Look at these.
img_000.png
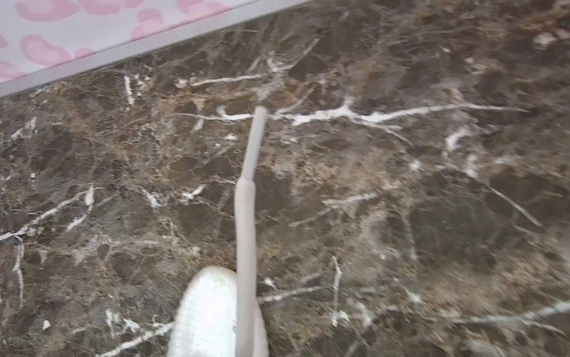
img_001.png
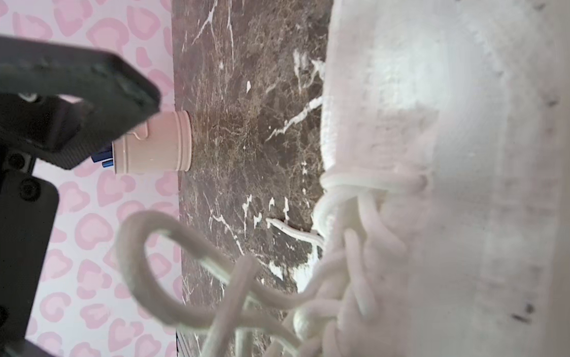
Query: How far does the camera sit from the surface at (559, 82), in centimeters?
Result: 8.3 centimeters
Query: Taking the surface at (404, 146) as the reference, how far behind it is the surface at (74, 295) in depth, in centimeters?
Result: 53.6 centimeters
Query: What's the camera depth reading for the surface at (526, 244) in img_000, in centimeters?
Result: 29.3 centimeters
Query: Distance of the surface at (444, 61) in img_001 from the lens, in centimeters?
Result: 10.2 centimeters
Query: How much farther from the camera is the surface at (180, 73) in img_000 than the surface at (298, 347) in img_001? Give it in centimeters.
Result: 28.6 centimeters
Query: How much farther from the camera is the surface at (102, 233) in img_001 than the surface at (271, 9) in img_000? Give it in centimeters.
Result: 27.3 centimeters
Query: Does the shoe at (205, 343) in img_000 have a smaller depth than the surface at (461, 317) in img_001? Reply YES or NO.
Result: NO
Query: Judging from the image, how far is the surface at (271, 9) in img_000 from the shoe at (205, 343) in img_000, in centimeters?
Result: 33.0 centimeters
